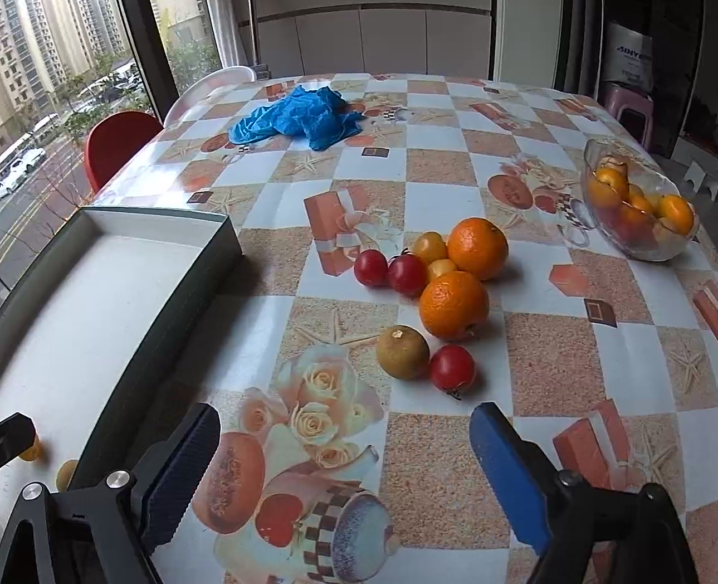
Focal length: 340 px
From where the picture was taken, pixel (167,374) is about 7.0 inches away.
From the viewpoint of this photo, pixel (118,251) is 10.0 inches away.
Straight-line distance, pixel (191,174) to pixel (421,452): 13.8 inches.
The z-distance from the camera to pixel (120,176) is 13.8 inches.
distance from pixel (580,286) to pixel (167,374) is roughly 10.7 inches
